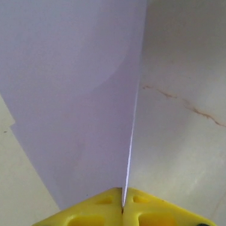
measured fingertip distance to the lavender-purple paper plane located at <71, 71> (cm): 6
